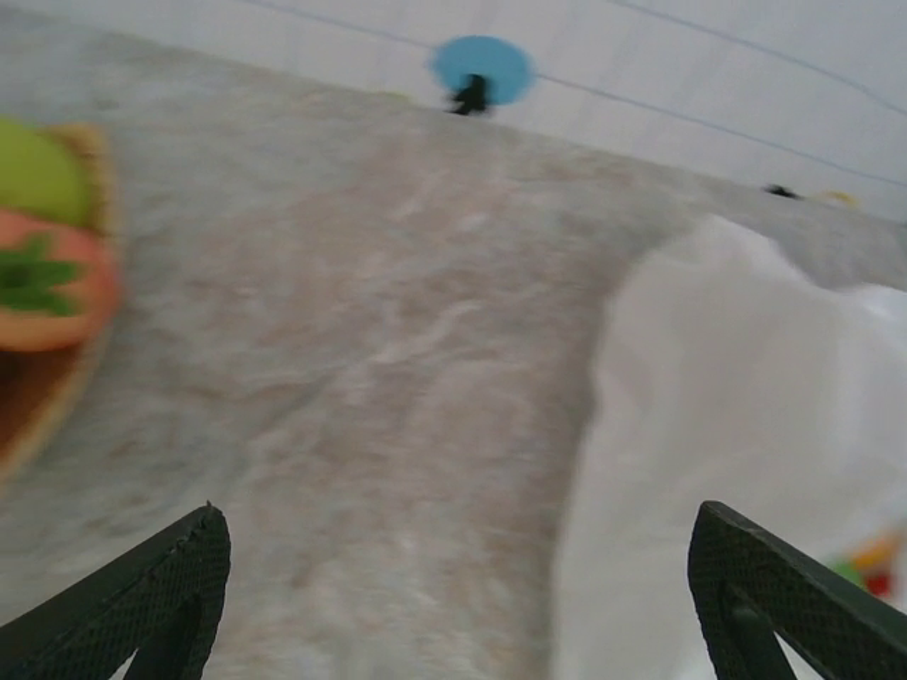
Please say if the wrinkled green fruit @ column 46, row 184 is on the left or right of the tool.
Left!
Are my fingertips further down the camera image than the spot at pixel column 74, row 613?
No.
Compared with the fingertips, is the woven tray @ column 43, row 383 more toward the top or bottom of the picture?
The woven tray @ column 43, row 383 is closer to the top edge than the fingertips.
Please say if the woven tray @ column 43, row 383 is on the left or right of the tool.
Left!
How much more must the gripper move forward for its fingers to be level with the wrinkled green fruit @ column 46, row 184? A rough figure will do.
The wrinkled green fruit @ column 46, row 184: 16 centimeters.
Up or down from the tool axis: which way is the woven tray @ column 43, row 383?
It's down.
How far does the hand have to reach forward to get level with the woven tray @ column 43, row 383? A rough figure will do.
That'd be 11 centimeters.
